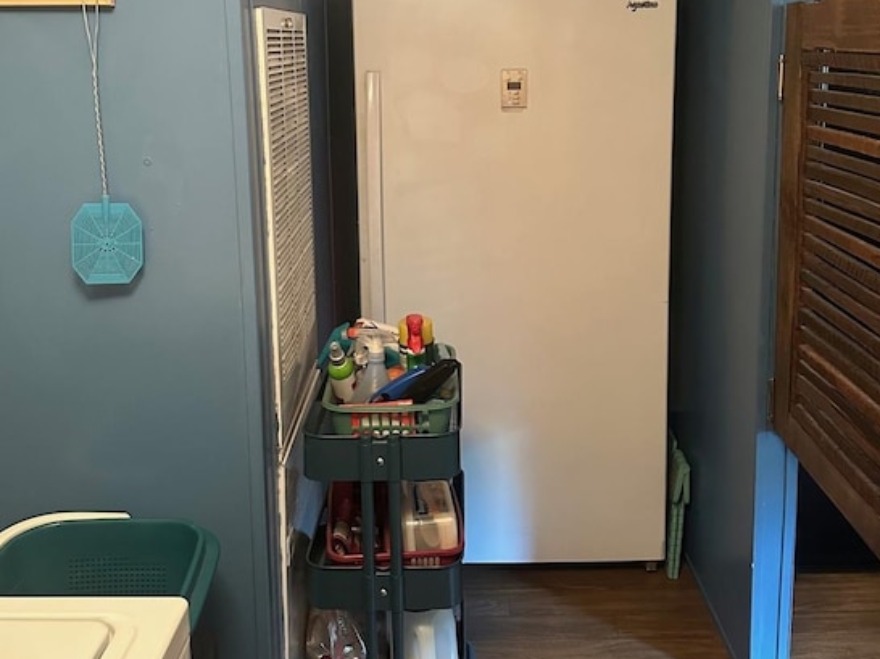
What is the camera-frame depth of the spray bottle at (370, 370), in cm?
187.2
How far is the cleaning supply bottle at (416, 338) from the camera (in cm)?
199.8
